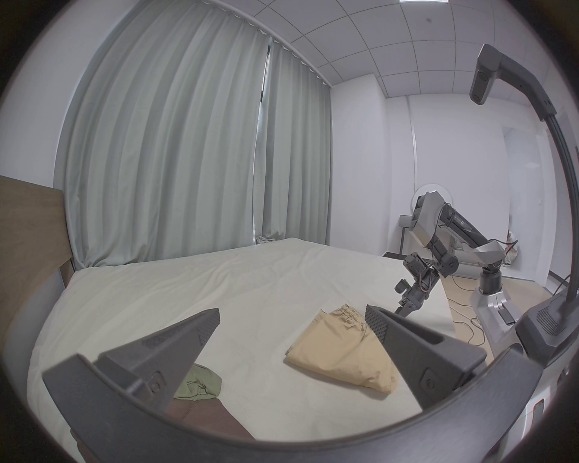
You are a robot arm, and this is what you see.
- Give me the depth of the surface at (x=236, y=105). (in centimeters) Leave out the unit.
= 108.9
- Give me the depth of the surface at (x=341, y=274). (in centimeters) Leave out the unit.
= 83.6
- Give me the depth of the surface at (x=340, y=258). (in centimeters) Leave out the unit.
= 111.0
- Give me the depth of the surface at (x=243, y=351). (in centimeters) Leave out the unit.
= 32.4
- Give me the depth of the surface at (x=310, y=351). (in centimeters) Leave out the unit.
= 30.9
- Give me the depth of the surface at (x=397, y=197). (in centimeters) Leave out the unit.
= 226.0
